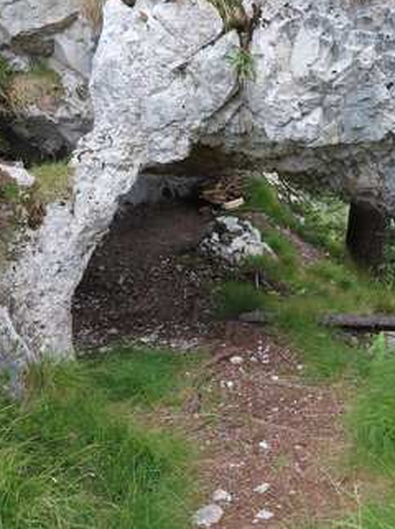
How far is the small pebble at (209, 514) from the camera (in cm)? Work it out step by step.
Endpoints: (192, 515), (223, 515)
True size ≈ 16.0 cm
Size in the image = 223 − 192 = 31 px
Focal length ≈ 760 px
Distance from the camera = focal length × true size ÷ size in the image = 760 × 16.0 ÷ 31 = 392.3 cm
